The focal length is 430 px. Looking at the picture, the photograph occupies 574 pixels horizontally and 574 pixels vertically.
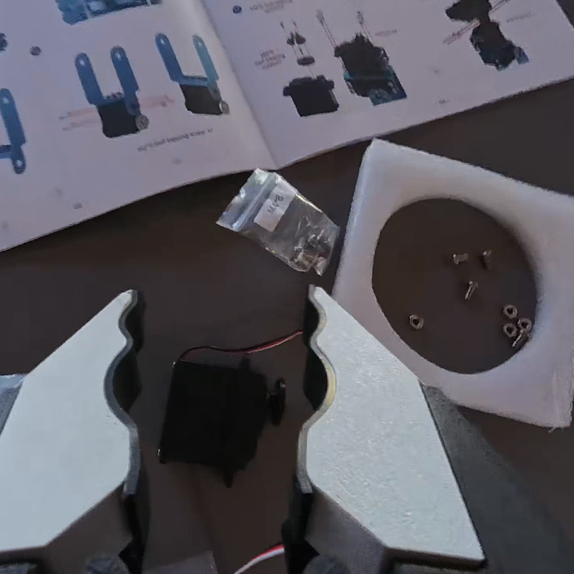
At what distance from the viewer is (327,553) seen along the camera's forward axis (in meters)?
0.069

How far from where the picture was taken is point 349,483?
0.232 ft

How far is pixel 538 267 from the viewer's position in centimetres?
24.3

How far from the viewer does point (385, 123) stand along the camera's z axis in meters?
0.258

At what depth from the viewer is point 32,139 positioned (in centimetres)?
20.4

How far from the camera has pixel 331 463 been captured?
74mm

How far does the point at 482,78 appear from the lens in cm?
28.3

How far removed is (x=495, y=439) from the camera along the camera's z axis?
21.6 cm

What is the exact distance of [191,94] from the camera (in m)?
0.225
